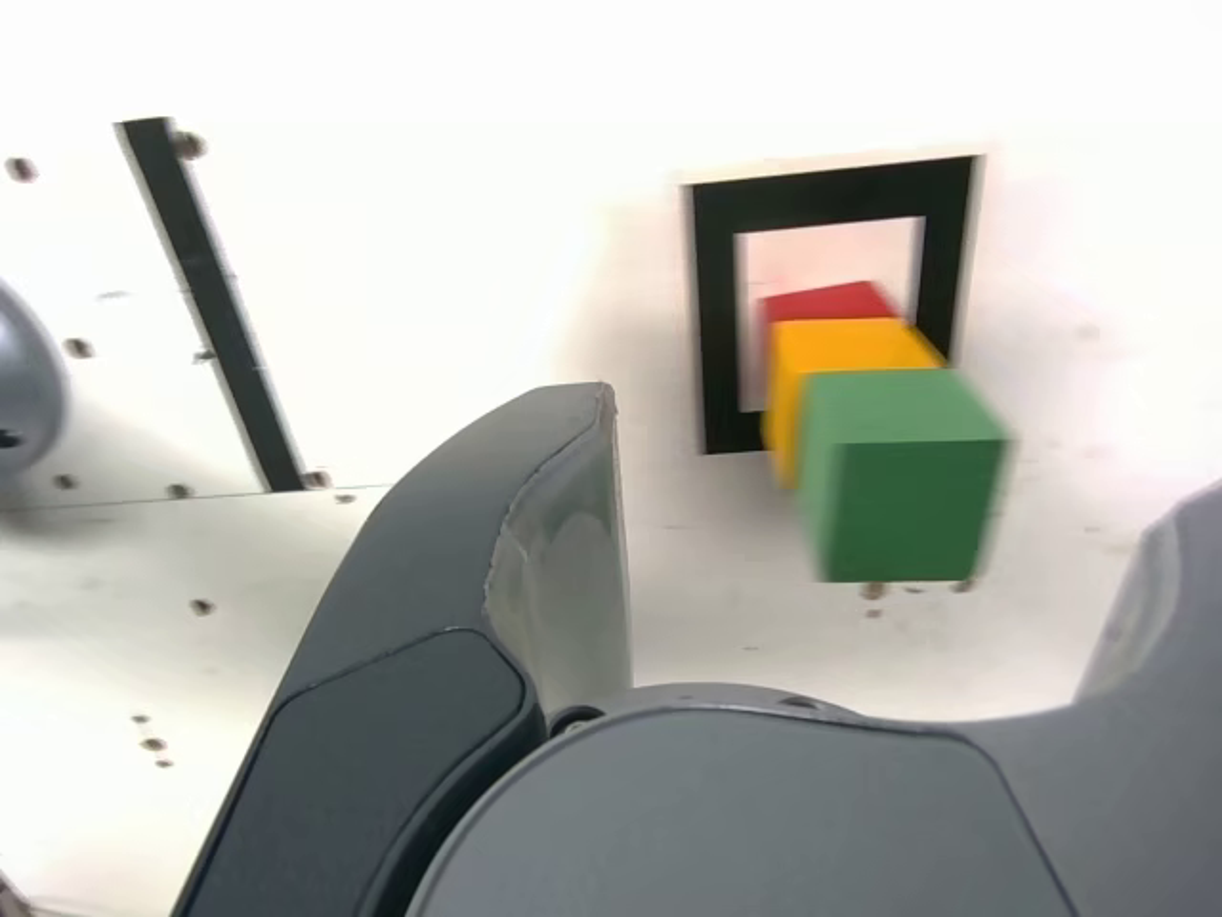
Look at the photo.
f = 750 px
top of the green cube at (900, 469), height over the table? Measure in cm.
12.0

